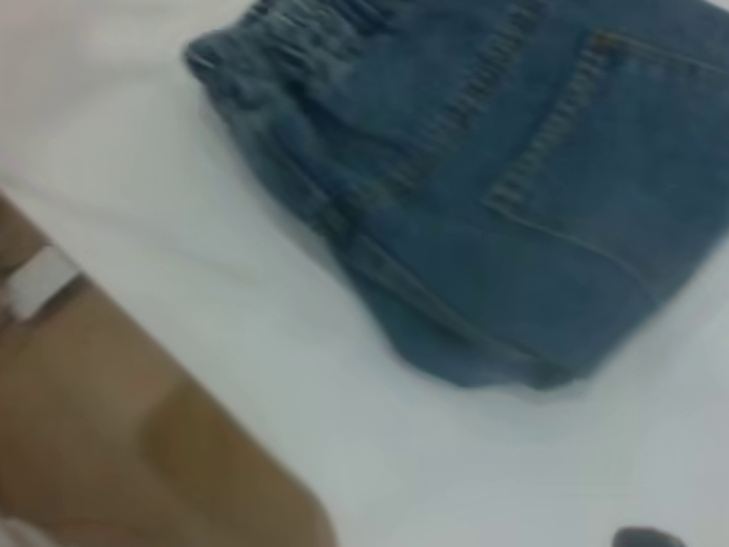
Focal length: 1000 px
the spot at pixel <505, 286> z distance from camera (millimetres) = 488
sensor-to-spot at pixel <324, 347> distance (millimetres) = 486
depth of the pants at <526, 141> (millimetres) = 519
